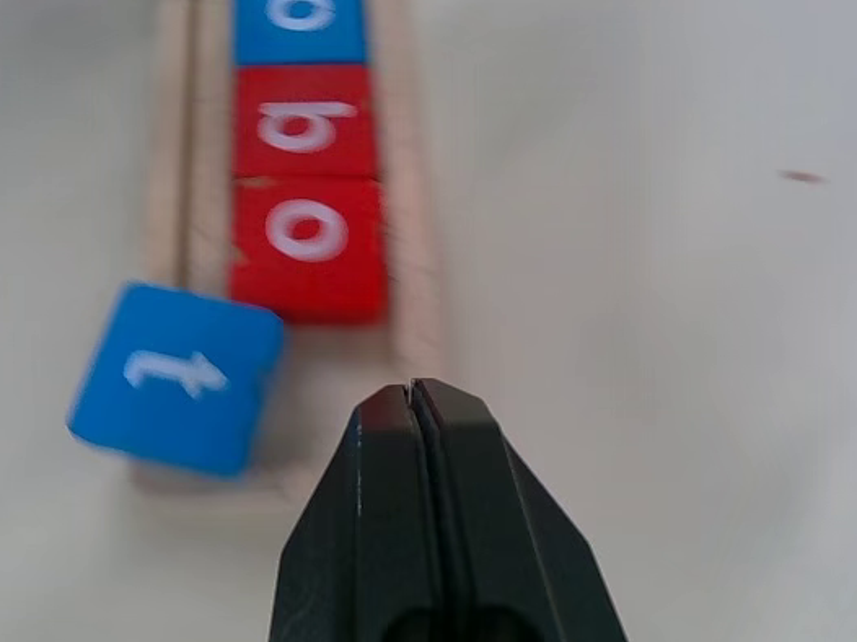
Can you estimate how wide the blue block at (171,393) actually is?
=> 3.1 centimeters
